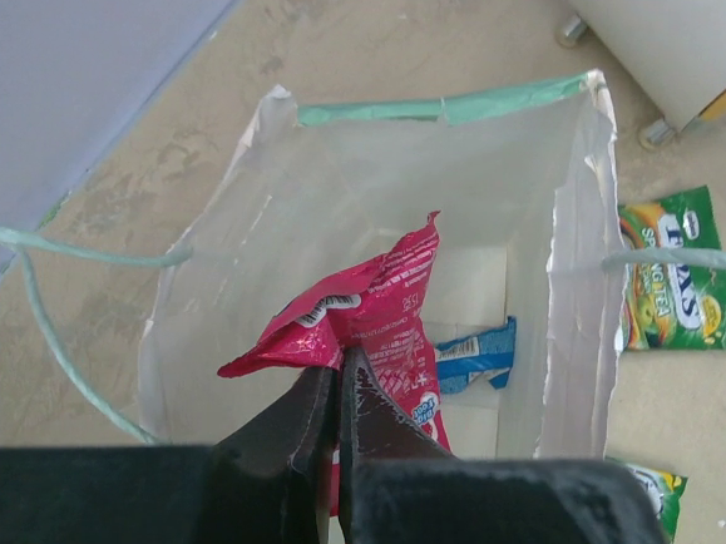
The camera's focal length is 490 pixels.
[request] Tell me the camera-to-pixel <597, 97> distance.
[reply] 6.5 inches.
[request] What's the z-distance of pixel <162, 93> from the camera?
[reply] 18.3 inches.
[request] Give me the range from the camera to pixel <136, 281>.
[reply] 16.7 inches.
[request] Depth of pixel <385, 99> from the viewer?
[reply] 18.0 inches.
